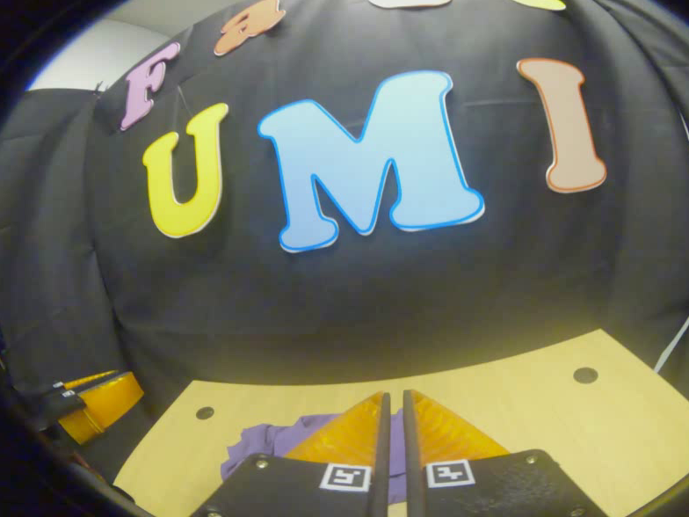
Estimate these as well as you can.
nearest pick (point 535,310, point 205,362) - point 535,310
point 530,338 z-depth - 18.9 inches
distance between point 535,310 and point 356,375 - 15.9 inches
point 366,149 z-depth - 16.4 inches
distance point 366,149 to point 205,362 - 26.8 inches
